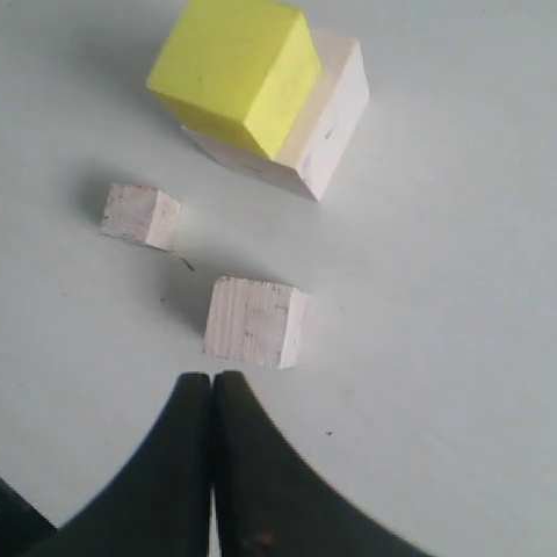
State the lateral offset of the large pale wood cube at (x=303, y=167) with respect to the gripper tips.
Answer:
2.3 inches to the right
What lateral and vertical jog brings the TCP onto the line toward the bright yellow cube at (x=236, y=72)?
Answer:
0.6 inches to the right, 2.4 inches up
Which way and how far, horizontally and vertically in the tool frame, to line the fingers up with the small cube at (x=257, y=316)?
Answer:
1.3 inches to the right, 3.2 inches down
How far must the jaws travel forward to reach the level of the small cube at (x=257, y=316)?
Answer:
About 8.3 inches
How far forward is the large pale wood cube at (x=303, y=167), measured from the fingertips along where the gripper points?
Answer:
About 9.0 inches
